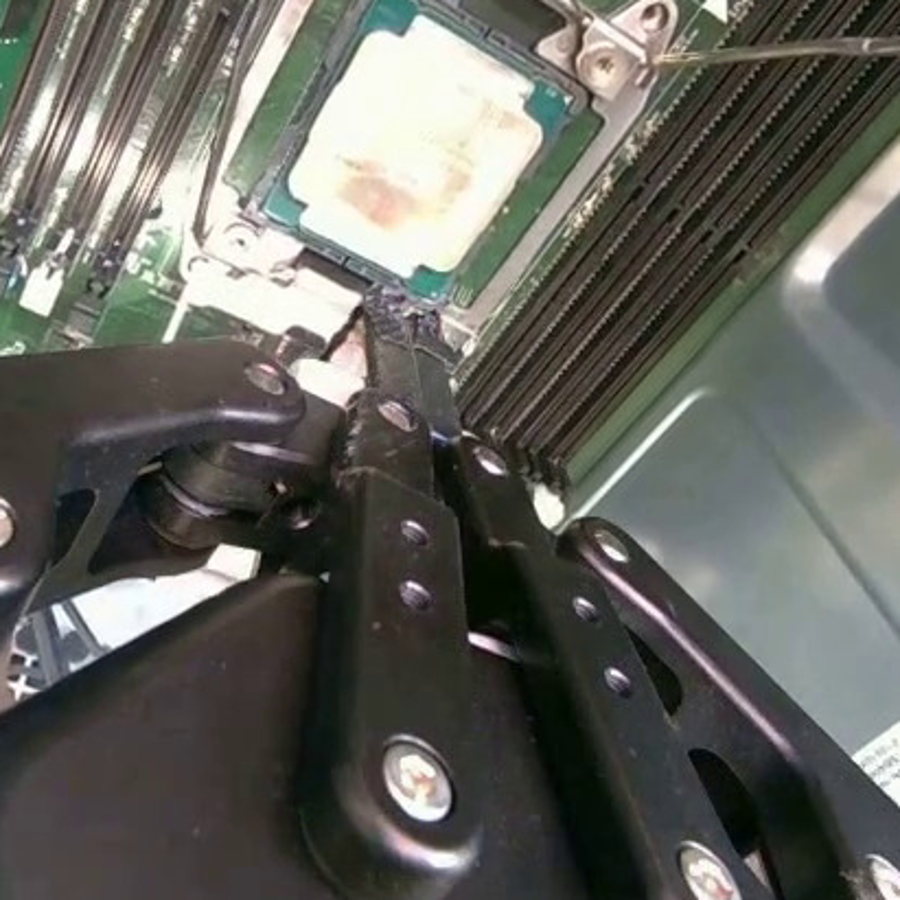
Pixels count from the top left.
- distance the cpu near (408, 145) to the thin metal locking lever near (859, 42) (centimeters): 8.1
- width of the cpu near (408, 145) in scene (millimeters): 43
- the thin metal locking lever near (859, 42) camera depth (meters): 0.127
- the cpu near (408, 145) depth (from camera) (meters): 0.179
